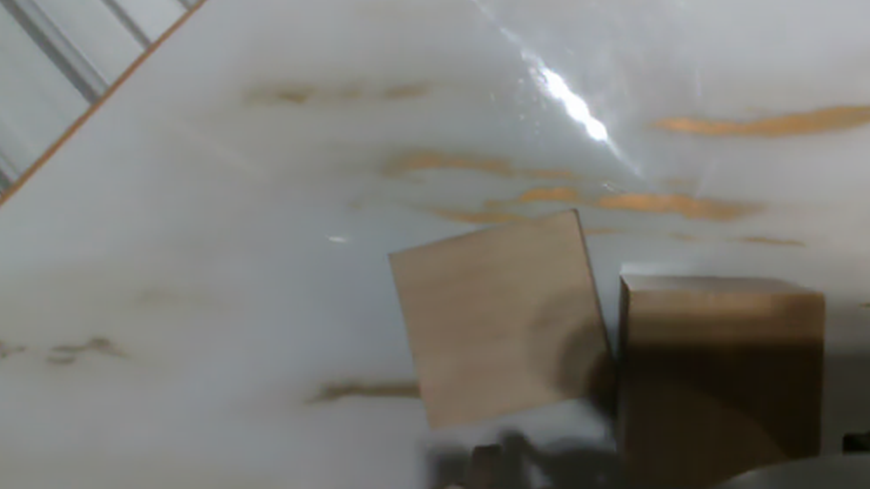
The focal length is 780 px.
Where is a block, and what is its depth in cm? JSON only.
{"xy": [495, 286], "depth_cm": 20.1}
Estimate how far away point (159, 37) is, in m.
0.26
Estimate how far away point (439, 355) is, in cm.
20.3
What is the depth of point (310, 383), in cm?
25.7
